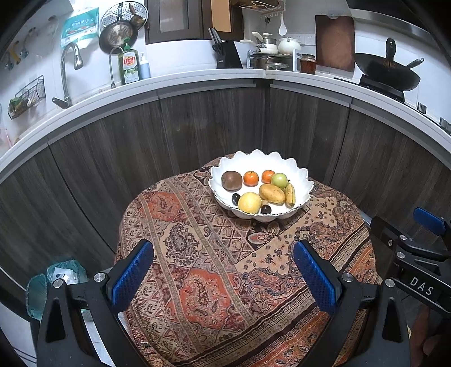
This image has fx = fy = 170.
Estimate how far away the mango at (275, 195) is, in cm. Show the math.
Physical size ≈ 7.4 cm
Edges: (259, 188), (285, 200)
Size in the image = √((285 - 259)² + (200 - 188)²) = 29 px
Depth = focal length × physical size / size in the image = 170 × 7.4 / 29 = 43.4 cm
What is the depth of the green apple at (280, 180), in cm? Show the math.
Physical size ≈ 5.1 cm
Edges: (272, 176), (288, 184)
Size in the image = √((288 - 272)² + (184 - 176)²) = 18 px
Depth = focal length × physical size / size in the image = 170 × 5.1 / 18 = 48.2 cm
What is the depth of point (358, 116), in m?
0.362
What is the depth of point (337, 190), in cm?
53.7
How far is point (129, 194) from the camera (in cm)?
57.9
